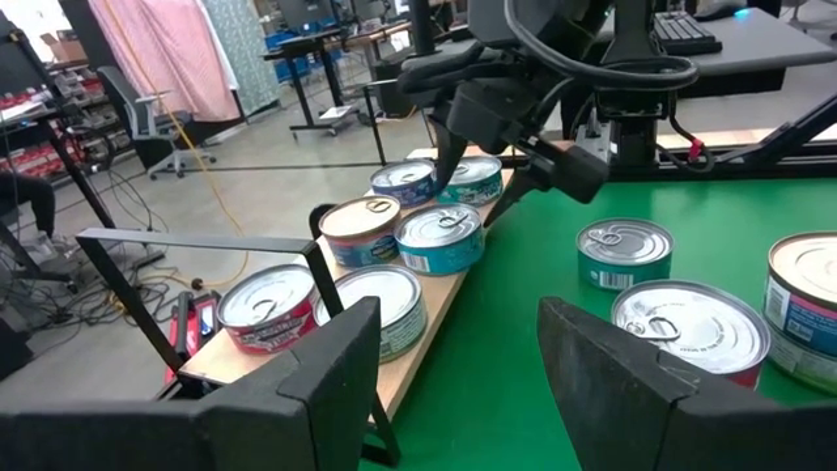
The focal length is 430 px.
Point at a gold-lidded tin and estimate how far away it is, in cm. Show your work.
Position in the image: (358, 223)
Edges: (326, 237), (393, 226)
Apparent size = sqrt((393 - 326)^2 + (237 - 226)^2) = 68 px
True size ≈ 6.7 cm
Distance = focal length * true size / apparent size = 430 * 6.7 / 68 = 42.4 cm
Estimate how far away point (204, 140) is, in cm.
509.6
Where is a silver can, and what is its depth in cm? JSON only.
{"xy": [390, 283], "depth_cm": 34.4}
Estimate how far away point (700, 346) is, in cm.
25.0
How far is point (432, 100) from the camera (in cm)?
35.8
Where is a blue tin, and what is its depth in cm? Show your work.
Position in the image: (440, 237)
Edges: (399, 250), (482, 229)
Apparent size = sqrt((482 - 399)^2 + (250 - 229)^2) = 86 px
True size ≈ 7.9 cm
Distance = focal length * true size / apparent size = 430 * 7.9 / 86 = 39.5 cm
